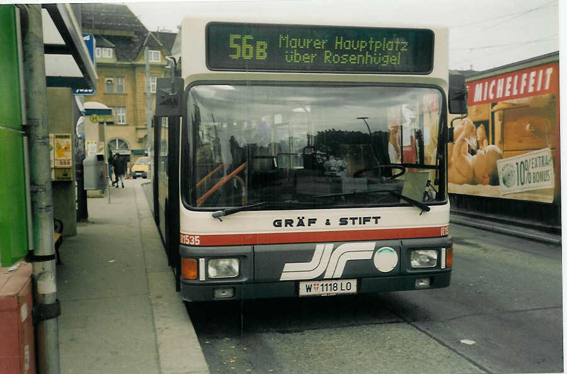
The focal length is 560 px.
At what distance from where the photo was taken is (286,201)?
189 inches

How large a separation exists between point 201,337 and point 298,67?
263 centimetres

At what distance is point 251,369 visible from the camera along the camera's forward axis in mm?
4402

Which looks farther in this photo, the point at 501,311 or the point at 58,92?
the point at 58,92

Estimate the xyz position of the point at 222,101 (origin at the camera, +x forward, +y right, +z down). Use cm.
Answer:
(467, -51, -72)

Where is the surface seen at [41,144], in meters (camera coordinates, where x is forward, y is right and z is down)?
(3.06, -1.33, -0.23)

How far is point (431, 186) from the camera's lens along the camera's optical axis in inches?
202

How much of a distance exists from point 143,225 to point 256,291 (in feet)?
26.0

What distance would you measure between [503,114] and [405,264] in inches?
378

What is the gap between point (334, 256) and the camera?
486cm

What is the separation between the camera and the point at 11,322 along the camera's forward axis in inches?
125

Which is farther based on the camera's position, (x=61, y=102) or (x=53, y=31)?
(x=61, y=102)

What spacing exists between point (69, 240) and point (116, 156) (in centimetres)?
1637

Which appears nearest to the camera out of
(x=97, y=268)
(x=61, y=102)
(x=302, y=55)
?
(x=302, y=55)

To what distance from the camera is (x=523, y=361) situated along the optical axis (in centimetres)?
455

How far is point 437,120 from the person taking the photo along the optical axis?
5094mm

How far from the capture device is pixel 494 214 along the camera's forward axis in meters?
13.7

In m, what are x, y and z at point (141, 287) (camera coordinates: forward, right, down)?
(6.59, -1.68, 1.19)

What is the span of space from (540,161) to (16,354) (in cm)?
1140

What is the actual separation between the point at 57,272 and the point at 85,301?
5.69 ft

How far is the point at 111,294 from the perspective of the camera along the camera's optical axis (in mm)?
6242

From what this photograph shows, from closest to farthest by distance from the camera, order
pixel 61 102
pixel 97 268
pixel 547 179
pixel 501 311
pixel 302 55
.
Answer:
pixel 302 55 → pixel 501 311 → pixel 97 268 → pixel 61 102 → pixel 547 179

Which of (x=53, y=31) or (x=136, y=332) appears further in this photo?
(x=53, y=31)
